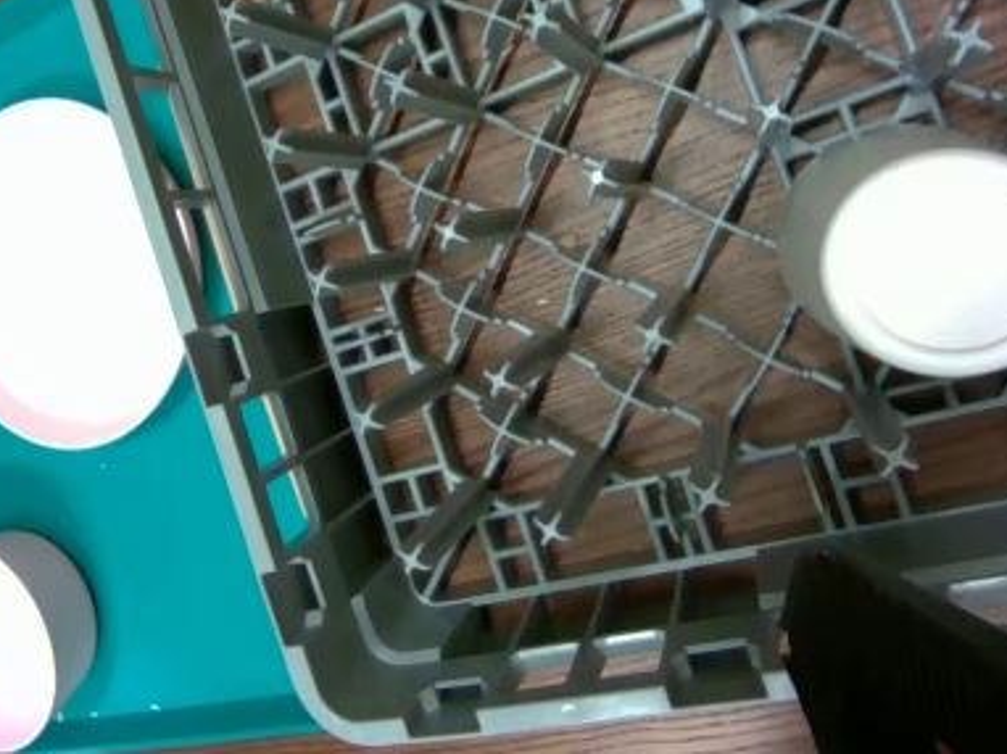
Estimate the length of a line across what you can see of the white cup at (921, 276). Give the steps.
True size ≈ 5.7 cm
Opposite edges: (881, 363), (982, 146)
Size in the image = √((982 - 881)² + (363 - 146)²) = 239 px
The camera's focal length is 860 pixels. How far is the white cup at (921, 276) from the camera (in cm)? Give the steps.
Depth = focal length · true size / size in the image = 860 · 5.7 / 239 = 20.5 cm
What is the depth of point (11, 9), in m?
0.460
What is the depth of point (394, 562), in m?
0.388
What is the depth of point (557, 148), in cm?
34.4
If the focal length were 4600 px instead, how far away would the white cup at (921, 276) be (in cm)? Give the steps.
Depth = focal length · true size / size in the image = 4600 · 5.7 / 239 = 109.7 cm
